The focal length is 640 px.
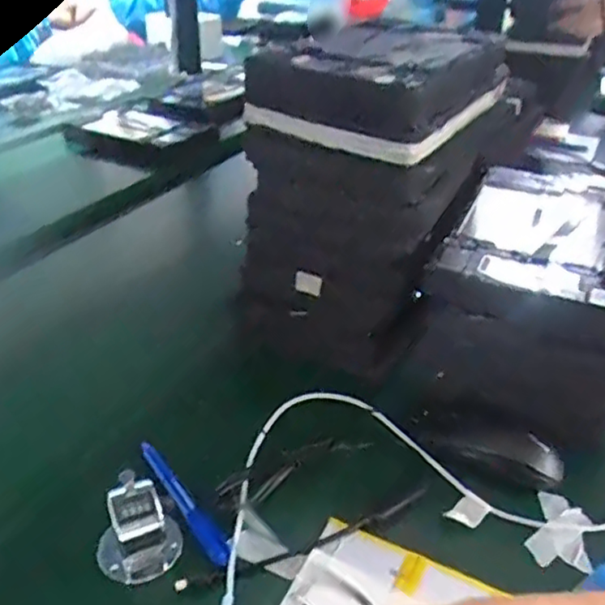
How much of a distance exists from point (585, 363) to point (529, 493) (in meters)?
0.10

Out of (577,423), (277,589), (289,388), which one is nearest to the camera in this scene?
(277,589)

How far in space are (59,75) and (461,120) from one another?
1.21m

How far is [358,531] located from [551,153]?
0.87 metres

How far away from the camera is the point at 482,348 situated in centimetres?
49.2

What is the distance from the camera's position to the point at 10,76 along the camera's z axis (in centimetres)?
144.3

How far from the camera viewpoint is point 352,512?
499 mm

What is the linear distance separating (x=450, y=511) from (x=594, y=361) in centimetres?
15.0

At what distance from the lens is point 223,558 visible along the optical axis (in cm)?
41.9

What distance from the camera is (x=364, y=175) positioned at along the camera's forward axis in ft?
1.60

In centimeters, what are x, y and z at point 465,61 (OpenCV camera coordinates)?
(14.0, -20.7, 54.6)

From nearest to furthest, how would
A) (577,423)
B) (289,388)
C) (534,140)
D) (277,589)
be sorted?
(277,589) < (577,423) < (289,388) < (534,140)

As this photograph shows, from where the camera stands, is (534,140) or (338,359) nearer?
(338,359)

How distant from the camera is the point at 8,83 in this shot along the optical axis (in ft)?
4.65

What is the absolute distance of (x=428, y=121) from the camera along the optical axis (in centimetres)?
47.3

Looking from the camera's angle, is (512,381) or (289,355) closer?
(512,381)

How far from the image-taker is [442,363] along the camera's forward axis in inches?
20.71

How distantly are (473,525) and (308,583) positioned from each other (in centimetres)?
12.4

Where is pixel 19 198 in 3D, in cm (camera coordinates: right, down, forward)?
(-51.0, -18.8, 114.7)

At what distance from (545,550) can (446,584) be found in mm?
81

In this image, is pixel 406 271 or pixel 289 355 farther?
pixel 289 355

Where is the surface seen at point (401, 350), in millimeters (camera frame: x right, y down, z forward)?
(86, 42, 549)

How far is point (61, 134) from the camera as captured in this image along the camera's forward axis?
115.0 cm
